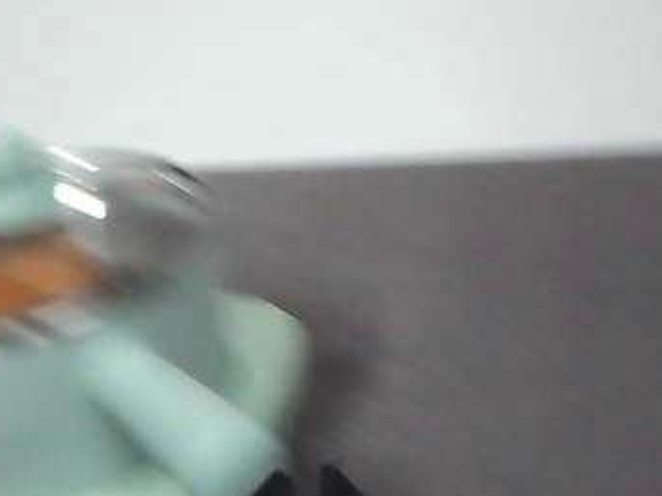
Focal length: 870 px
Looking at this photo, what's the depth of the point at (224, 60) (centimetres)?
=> 74.1 cm.
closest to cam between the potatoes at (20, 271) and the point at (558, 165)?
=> The potatoes at (20, 271).
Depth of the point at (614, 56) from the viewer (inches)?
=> 26.5 in.
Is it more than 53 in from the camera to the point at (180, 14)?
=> No.
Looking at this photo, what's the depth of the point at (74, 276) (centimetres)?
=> 34.8 cm.
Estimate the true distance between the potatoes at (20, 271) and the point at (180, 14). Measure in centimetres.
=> 44.0 cm.
